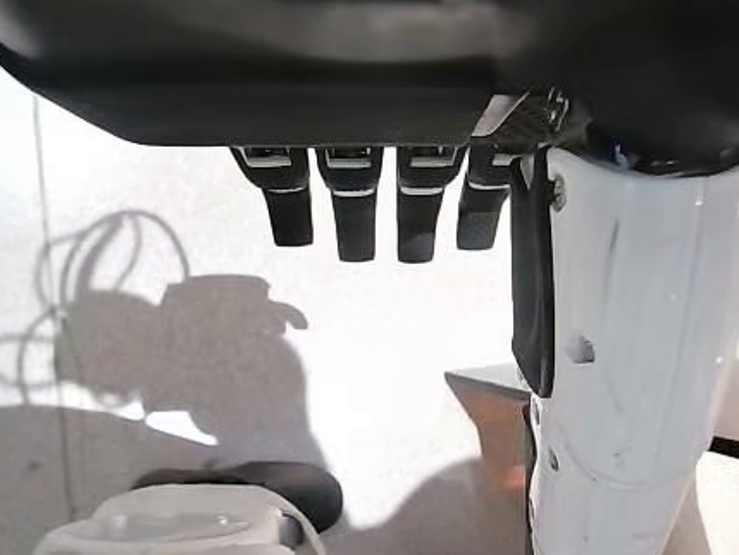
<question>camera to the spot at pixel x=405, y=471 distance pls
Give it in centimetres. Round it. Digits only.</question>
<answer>56</answer>
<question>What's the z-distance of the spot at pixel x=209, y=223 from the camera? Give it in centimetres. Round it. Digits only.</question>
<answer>55</answer>
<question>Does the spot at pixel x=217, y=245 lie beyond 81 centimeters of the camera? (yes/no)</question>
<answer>No</answer>
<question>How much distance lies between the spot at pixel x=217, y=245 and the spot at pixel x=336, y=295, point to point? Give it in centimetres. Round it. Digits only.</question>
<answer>13</answer>
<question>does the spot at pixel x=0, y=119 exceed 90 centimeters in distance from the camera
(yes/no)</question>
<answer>No</answer>
